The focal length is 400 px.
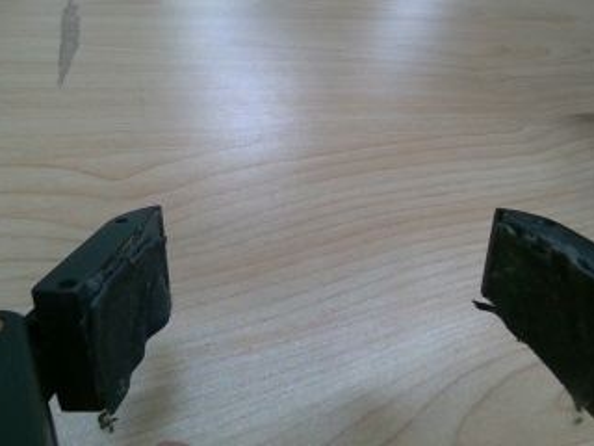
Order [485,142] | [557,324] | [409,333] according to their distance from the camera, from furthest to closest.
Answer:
[485,142]
[409,333]
[557,324]

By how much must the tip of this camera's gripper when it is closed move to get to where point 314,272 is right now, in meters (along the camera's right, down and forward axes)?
(0.000, 0.010, 0.028)

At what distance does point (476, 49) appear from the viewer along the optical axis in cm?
30.1

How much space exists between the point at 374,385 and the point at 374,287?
0.114 ft

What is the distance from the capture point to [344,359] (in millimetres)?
123

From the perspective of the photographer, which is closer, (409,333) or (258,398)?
(258,398)

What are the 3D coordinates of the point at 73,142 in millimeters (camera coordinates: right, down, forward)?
(-91, -33, 161)

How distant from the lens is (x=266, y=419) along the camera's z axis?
0.108 meters

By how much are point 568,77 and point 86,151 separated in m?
0.326

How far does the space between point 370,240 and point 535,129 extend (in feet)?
0.498

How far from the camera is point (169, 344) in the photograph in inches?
4.55

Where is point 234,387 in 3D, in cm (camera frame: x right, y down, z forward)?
(-1.7, 4.6, 11.2)

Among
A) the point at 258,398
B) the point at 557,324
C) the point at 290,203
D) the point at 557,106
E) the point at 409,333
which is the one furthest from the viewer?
the point at 557,106

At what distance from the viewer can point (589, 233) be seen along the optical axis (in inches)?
7.31

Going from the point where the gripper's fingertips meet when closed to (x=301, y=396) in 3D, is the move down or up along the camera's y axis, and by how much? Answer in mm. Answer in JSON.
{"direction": "down", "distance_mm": 41}

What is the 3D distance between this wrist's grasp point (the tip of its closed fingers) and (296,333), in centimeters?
3.0

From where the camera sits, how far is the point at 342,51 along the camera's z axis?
258mm

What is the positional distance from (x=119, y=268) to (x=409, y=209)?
13.0cm

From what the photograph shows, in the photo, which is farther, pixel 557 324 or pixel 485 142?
pixel 485 142

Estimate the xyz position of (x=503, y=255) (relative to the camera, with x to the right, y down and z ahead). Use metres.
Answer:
(0.046, 0.007, 0.090)

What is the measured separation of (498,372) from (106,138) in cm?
17.0

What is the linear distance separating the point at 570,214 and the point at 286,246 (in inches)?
5.55

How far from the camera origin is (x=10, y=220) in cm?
13.2

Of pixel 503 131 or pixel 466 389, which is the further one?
pixel 503 131

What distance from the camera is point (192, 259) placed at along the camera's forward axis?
13.6 cm

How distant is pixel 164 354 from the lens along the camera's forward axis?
0.373 ft

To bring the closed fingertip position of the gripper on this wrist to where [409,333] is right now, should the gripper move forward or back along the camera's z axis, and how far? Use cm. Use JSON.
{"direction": "forward", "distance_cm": 2.0}
